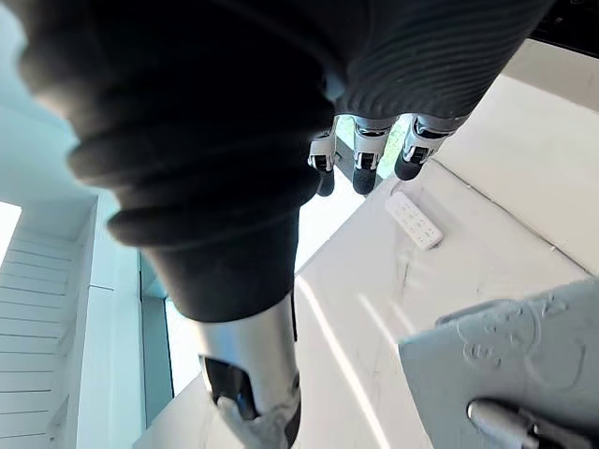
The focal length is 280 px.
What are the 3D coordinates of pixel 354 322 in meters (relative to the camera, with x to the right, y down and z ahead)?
(0.153, 0.214, 0.695)

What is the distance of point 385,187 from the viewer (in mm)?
846

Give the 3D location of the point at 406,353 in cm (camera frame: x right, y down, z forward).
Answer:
(5.0, 5.1, 12.2)

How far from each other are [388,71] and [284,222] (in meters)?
0.05

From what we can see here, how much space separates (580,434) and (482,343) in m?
0.03

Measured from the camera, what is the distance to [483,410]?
0.10 metres

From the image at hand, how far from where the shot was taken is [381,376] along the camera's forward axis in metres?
0.60

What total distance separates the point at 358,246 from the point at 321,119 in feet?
2.56

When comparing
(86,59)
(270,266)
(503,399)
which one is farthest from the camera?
(503,399)

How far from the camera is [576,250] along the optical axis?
0.48 metres

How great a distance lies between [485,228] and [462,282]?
5.30 inches

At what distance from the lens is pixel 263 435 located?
79 millimetres

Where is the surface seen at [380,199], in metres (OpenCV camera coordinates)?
(0.262, -0.107, 0.838)

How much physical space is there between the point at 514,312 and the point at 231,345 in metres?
0.09

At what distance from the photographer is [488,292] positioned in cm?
60.2

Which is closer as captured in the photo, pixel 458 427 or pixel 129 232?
pixel 129 232

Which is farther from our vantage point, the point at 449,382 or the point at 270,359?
the point at 449,382

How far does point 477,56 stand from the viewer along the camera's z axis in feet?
0.23

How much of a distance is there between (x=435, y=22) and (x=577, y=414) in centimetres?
11.4

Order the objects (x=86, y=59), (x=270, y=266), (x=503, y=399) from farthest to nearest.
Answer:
(x=503, y=399), (x=270, y=266), (x=86, y=59)

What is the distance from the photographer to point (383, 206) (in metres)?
0.82

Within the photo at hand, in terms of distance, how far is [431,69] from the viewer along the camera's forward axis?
0.243 feet

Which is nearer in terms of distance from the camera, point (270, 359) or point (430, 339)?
point (270, 359)
